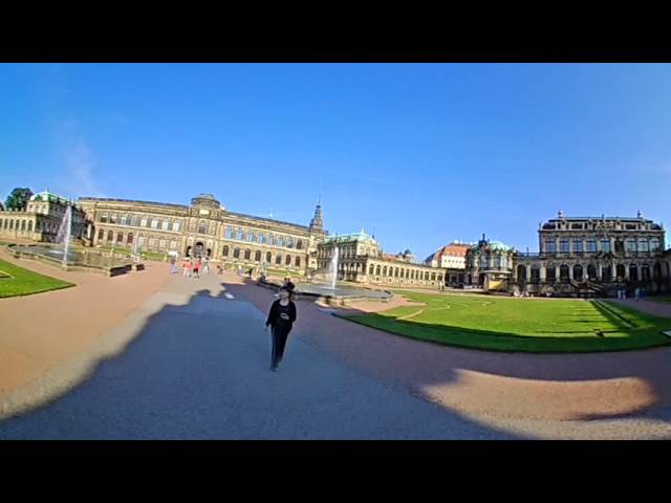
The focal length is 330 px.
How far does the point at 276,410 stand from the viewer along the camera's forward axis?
4.39 m

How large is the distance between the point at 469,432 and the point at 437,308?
68.6 feet

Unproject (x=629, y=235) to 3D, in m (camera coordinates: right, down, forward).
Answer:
(57.98, -3.20, 64.94)

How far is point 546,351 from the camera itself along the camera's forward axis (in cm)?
943

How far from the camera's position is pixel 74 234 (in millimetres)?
76250

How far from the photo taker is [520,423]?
4531mm

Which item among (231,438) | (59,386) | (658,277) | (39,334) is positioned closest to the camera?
(231,438)

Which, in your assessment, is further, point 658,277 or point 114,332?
point 658,277

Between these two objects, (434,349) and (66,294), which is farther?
(66,294)

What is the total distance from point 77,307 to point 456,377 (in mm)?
11384

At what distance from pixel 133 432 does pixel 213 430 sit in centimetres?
80

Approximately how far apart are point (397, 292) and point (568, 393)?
39.0 meters

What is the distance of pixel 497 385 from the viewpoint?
652cm

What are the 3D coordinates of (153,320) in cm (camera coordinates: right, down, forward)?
(-548, 207, 993)

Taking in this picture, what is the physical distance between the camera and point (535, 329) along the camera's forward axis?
1416 centimetres

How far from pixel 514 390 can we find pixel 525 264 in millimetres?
77086

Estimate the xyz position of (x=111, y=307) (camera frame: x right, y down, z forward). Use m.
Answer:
(-7.66, 1.92, 11.27)

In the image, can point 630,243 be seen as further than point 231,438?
Yes

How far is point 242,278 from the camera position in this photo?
1556 inches

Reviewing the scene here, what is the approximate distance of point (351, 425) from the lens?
407cm

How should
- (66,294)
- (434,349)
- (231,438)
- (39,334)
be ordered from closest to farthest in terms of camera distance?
(231,438), (39,334), (434,349), (66,294)

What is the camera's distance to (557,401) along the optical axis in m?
5.68

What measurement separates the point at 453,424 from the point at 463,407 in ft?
3.02
